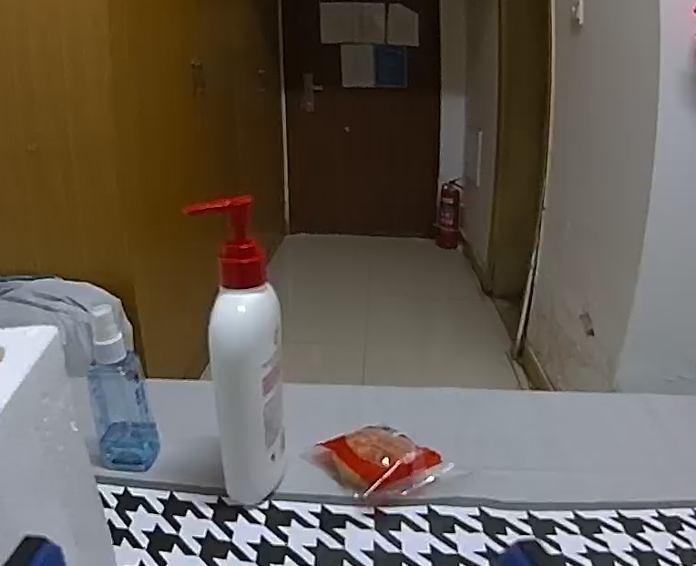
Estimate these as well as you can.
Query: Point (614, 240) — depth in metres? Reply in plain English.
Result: It's roughly 1.36 m from the lens.
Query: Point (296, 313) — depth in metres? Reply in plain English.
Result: It's roughly 2.62 m from the lens.
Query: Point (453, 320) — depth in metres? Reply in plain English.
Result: It's roughly 2.59 m from the lens.
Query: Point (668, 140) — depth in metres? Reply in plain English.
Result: It's roughly 1.10 m from the lens.
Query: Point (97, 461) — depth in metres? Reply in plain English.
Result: It's roughly 0.39 m from the lens.
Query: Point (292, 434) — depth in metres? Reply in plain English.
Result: It's roughly 0.43 m from the lens.
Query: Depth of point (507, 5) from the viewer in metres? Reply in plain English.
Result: Close to 2.40 m.
